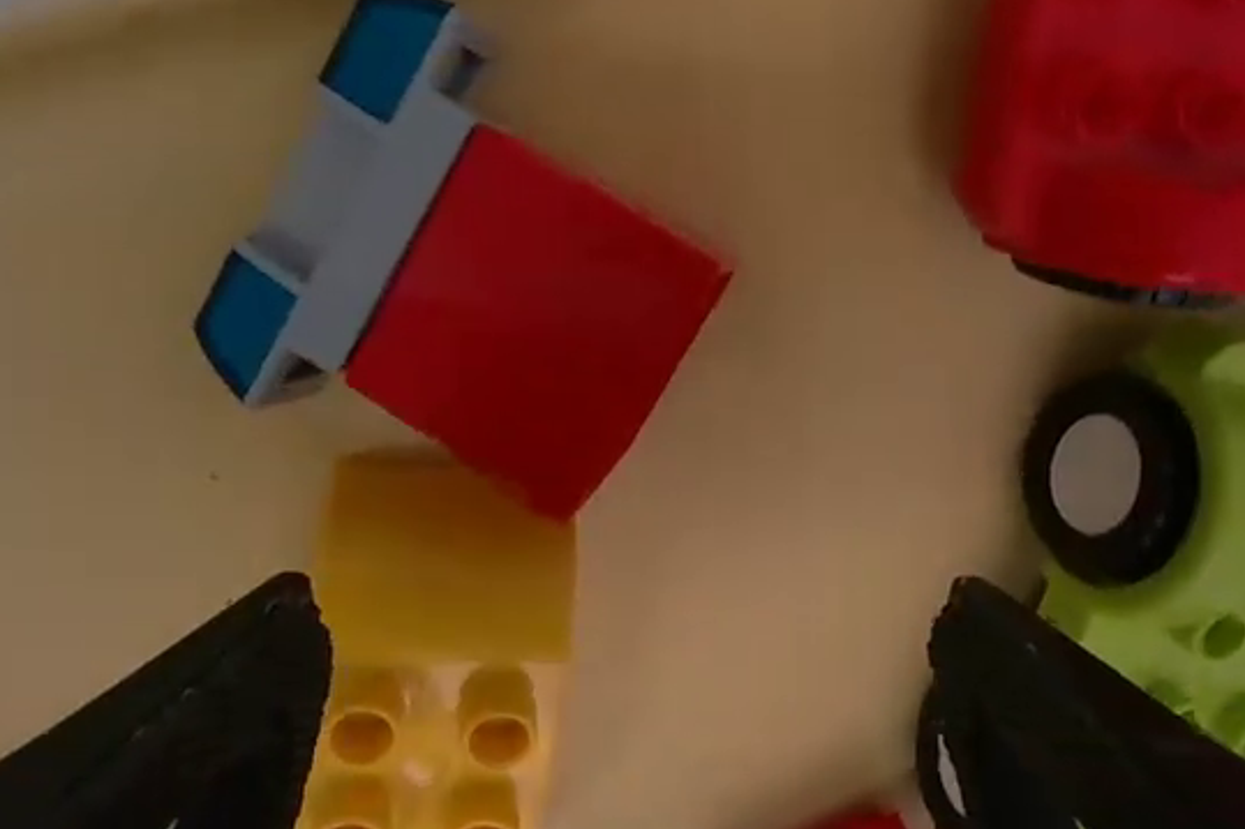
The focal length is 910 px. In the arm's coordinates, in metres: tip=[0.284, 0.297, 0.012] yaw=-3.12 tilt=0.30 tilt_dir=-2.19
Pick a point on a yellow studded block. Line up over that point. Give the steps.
Yellow studded block: at (446, 580)
Where the gripper would land: (591, 519)
Offset right in the picture ≈ -0.019 m
Offset up in the picture ≈ -0.005 m
Picture right, in the arm's axes = (cos(yaw), sin(yaw)) = (cos(-3.12), sin(-3.12)) = (-1.000, -0.022)
Picture up, in the arm's axes = (-sin(yaw), cos(yaw)) = (0.022, -1.000)
Move = offset right × picture right + offset up × picture up = -0.019 × (-1.000, -0.022) + (-0.005) × (0.022, -1.000) = (0.019, 0.005) m
Target = tip + move = (0.284, 0.297) + (0.019, 0.005) = (0.303, 0.302) m
Length of the move = √(0.019² + 0.005²) = 0.01965 m
Lined up before moving (within 0.02 m)? 0.01965 < 0.02, so yes
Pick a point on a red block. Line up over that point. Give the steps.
Red block: at (539, 315)
Where the gripper would land: (591, 519)
Offset right in the picture ≈ -0.007 m
Offset up in the picture ≈ 0.032 m
Picture right, in the arm's axes = (cos(yaw), sin(yaw)) = (cos(-3.12), sin(-3.12)) = (-1.000, -0.022)
Picture up, in the arm's axes = (-sin(yaw), cos(yaw)) = (0.022, -1.000)
Move = offset right × picture right + offset up × picture up = -0.007 × (-1.000, -0.022) + 0.032 × (0.022, -1.000) = (0.008, -0.032) m
Target = tip + move = (0.284, 0.297) + (0.008, -0.032) = (0.292, 0.265) m
Length of the move = √(0.008² + (-0.032)²) = 0.033 m
Lined up before moving (within 0.02 m)? 0.033 ≥ 0.02, so no
